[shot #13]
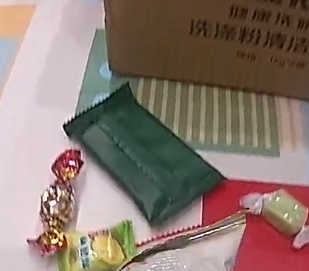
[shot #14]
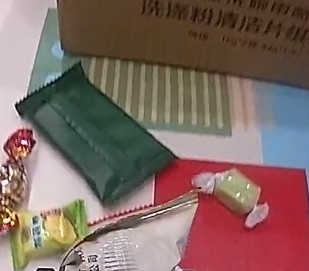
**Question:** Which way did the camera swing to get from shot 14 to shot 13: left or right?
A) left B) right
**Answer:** A) left

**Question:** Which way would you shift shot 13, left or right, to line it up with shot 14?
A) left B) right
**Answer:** A) left

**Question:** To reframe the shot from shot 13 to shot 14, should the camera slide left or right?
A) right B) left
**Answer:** A) right

